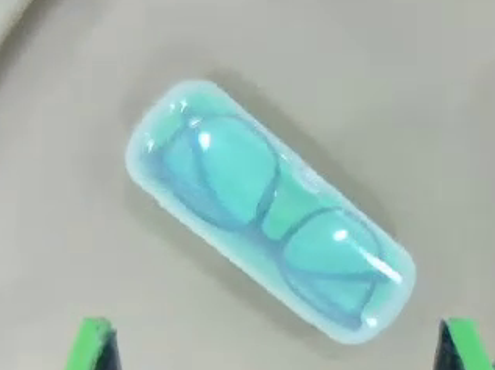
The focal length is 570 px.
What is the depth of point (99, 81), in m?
0.271
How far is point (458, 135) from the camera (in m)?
0.311
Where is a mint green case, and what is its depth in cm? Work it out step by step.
Pixel: (200, 155)
Endpoints: (150, 111), (391, 321)
Size in the image = sqrt((391 - 150)^2 + (321 - 111)^2) = 320 px
Physical size ≈ 16.0 cm
Distance from the camera = focal length * physical size / size in the image = 570 * 16.0 / 320 = 28.5 cm
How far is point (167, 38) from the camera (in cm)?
27.5
